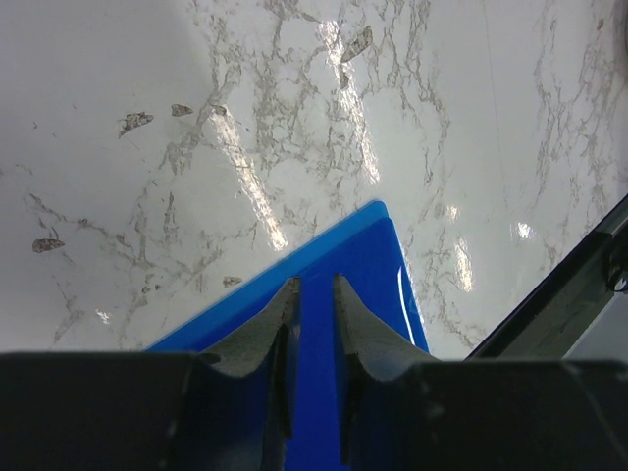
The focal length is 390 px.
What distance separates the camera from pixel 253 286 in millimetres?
216

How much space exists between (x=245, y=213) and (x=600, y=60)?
379 millimetres

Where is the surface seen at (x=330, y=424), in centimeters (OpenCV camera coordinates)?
(0.8, 13.8, 28.2)

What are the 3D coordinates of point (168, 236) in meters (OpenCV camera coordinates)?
(-0.073, 0.000, 0.184)

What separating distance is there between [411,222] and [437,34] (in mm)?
123

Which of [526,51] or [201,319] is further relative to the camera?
[526,51]

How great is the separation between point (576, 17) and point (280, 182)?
30.8cm

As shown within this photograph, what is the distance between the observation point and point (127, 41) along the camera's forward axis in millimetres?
154

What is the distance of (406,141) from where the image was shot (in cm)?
25.3

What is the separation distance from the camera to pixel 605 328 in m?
0.565

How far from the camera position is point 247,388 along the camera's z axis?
0.203ft

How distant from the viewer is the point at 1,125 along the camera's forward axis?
0.458 feet

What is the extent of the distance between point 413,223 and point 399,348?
0.678ft

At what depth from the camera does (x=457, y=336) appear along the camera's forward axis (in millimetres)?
352

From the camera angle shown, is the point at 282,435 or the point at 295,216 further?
the point at 295,216

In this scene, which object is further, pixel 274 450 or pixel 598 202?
pixel 598 202

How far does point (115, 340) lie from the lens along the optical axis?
0.599ft

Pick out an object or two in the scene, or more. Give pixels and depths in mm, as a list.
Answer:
- blue mat [368,255]: 258 mm
